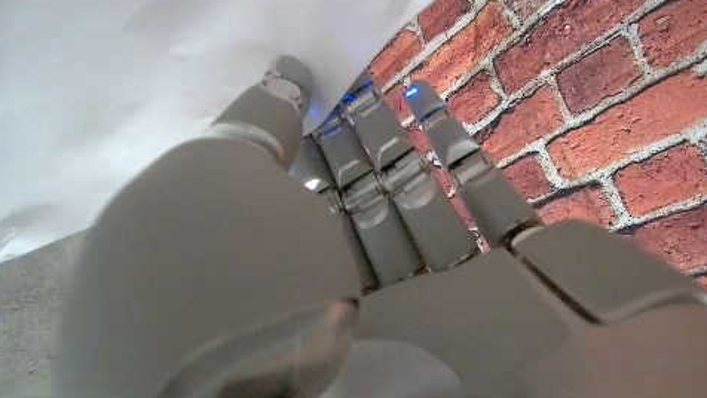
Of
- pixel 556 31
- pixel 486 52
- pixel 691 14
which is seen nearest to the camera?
pixel 691 14

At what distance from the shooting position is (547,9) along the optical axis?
408 millimetres

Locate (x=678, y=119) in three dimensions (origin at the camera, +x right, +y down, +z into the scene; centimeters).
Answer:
(36.5, -8.2, 33.3)

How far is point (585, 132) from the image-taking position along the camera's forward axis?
400 mm

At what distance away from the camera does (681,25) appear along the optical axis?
326 millimetres

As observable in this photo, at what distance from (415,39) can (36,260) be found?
0.828m

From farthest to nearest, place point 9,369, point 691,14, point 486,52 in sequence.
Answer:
point 9,369 → point 486,52 → point 691,14

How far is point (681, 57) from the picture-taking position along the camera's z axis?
1.074 feet

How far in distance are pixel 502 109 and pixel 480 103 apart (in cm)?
3.7

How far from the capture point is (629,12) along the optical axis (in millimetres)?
354

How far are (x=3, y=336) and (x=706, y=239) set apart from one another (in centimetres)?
109.3

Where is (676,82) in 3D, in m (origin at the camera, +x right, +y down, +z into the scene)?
(0.361, -0.120, 0.331)

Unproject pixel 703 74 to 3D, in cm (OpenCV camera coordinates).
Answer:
(37.6, -12.3, 31.6)

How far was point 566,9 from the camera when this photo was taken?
1.293 ft

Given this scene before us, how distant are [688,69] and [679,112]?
0.043m

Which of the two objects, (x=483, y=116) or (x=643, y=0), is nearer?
(x=643, y=0)

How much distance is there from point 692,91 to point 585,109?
10.2cm

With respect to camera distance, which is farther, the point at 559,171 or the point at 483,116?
the point at 483,116

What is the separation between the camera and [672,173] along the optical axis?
1.131 ft

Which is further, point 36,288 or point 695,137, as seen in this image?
point 36,288

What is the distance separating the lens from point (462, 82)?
509mm

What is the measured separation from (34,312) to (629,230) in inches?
39.73

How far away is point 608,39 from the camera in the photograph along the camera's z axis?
37.1 cm
